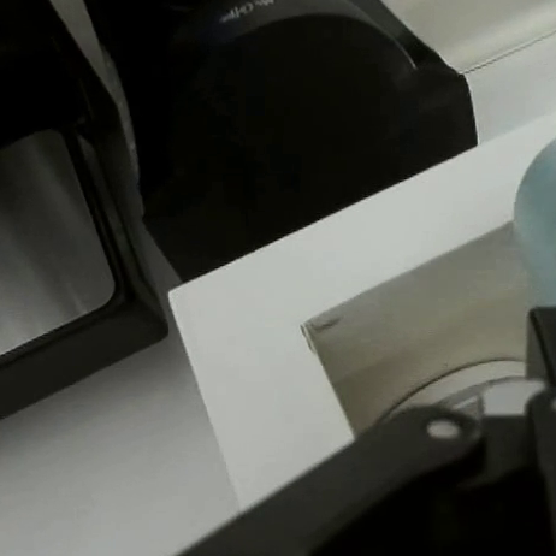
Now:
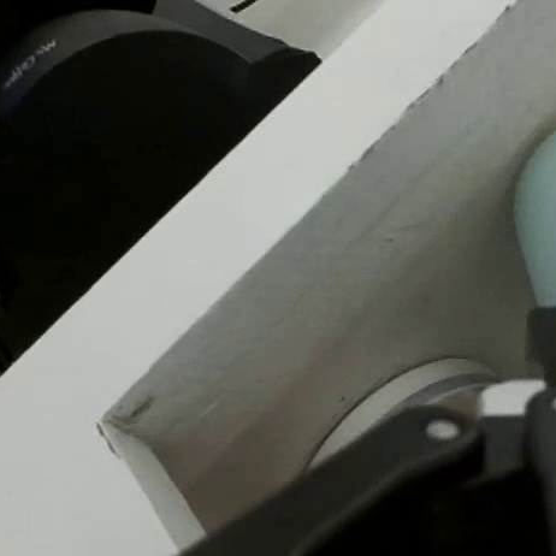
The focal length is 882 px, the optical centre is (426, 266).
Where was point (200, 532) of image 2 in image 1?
[348, 428]
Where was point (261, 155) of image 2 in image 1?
[466, 177]
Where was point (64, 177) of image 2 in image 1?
[240, 108]
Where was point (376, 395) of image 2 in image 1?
[466, 374]
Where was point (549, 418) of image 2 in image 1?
on the gripper
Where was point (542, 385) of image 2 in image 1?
on the gripper
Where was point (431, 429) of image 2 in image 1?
on the gripper
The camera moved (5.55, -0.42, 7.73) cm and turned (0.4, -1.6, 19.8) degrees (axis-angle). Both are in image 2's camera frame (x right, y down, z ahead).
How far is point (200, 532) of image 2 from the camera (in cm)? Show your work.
In image 1: (348, 428)
Lens distortion: small
Without the rotation = (348, 428) rotated by (-0.4, 1.6, -19.8) degrees = (433, 447)
Disparity in x = 433 - 200 = 233 px
Pixels from centre = 433 - 426 = 7 px
Depth = (focal length * move right - pixels from centre * move ahead) / disparity = (882 * 5.55 - 7 * 7.73) / 233 = (4895.1 - 54.11) / 233 = 4840.99 / 233 = 20.8 cm
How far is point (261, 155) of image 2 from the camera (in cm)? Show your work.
In image 1: (466, 177)
Lens distortion: small
Without the rotation = (466, 177) rotated by (-0.4, 1.6, -19.8) degrees = (459, 170)
Disparity in x = 459 - 261 = 198 px
Pixels from centre = 459 - 426 = 33 px
Depth = (focal length * move right - pixels from centre * move ahead) / disparity = (882 * 5.55 - 33 * 7.73) / 198 = (4895.1 - 255.09) / 198 = 4640.01 / 198 = 23.4 cm
